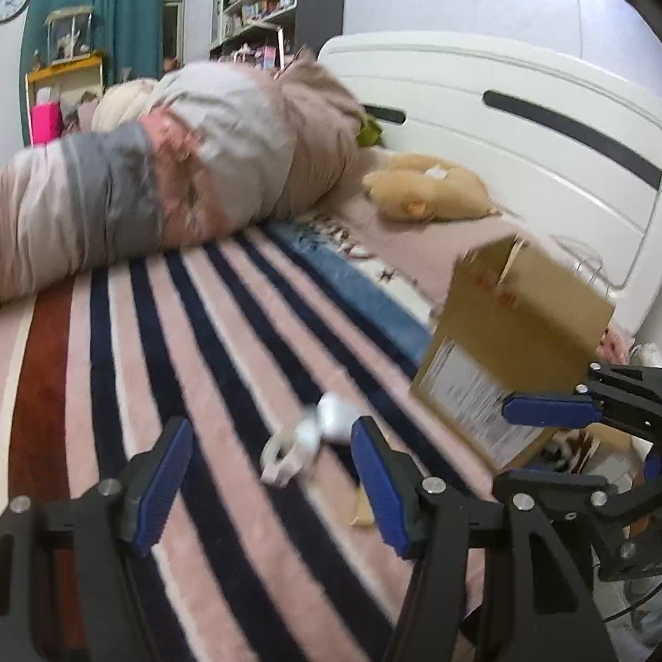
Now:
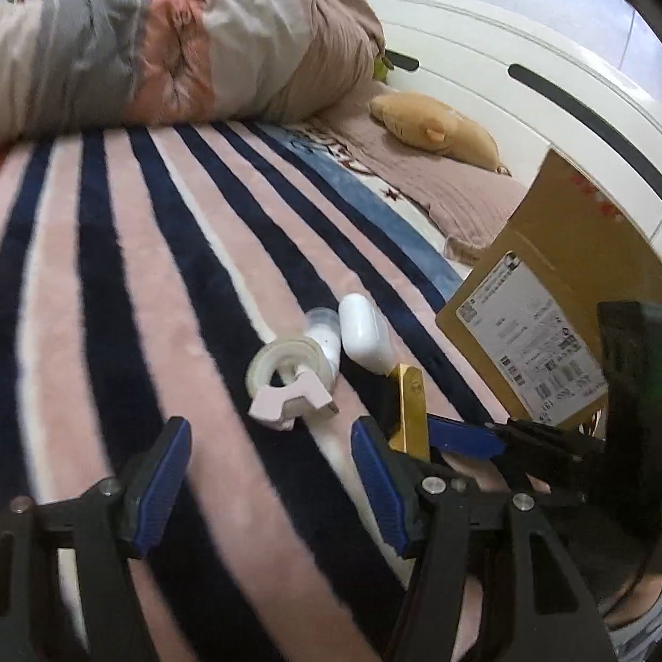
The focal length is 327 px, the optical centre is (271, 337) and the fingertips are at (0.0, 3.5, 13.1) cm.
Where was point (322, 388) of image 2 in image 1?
[301, 460]
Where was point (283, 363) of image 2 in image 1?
[282, 446]
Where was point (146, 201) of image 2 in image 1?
[189, 334]
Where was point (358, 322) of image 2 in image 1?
[334, 412]
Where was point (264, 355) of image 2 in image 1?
[272, 441]
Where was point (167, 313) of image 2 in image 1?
[214, 422]
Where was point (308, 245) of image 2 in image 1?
[309, 351]
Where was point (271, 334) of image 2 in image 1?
[278, 427]
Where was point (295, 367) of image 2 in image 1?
[290, 448]
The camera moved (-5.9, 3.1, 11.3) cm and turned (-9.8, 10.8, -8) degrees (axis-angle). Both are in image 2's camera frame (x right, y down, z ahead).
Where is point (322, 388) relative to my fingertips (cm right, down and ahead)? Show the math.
Match in image 1: (301, 460)
Lens distortion: small
Corrected for the turn = (301, 460) rotated by (9.8, -10.8, 8) degrees = (226, 399)
Parallax in x = 226 - 322 = -96 px
Pixels from centre = 226 - 271 = -45 px
Depth = (focal length * move right - pixels from centre * move ahead) / parallax = (327 * (-5.9) - (-45) * 11.3) / (-96) = (-1929.3 - (-508.5)) / (-96) = -1420.8 / (-96) = 14.8 cm
Right of the camera = (x - centre x) * depth / focal length = (322 - 271) * 14.8 / 327 = 2.3 cm
Down from the camera = (y - centre y) * depth / focal length = (388 - 337) * 14.8 / 327 = 2.3 cm
From the fingertips = (right, down, depth) - fingertips = (2.3, 2.3, 14.8) - (0.0, 3.5, 13.1) = (2.3, -1.2, 1.7) cm
Between the fingers? no
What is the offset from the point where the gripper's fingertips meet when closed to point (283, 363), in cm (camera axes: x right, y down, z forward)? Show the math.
Match in image 1: (282, 446)
Lens distortion: small
Corrected for the turn = (282, 446) rotated by (9.8, -10.8, 8) degrees = (210, 384)
Parallax in x = 210 - 283 = -73 px
Pixels from centre = 210 - 271 = -61 px
Depth = (focal length * move right - pixels from centre * move ahead) / parallax = (327 * (-5.9) - (-61) * 11.3) / (-73) = (-1929.3 - (-689.3)) / (-73) = -1240 / (-73) = 17.0 cm
Right of the camera = (x - centre x) * depth / focal length = (283 - 271) * 17.0 / 327 = 0.6 cm
Down from the camera = (y - centre y) * depth / focal length = (363 - 337) * 17.0 / 327 = 1.4 cm
From the fingertips = (right, down, depth) - fingertips = (0.6, 1.4, 17.0) - (0.0, 3.5, 13.1) = (0.6, -2.1, 3.9) cm
Between the fingers? no
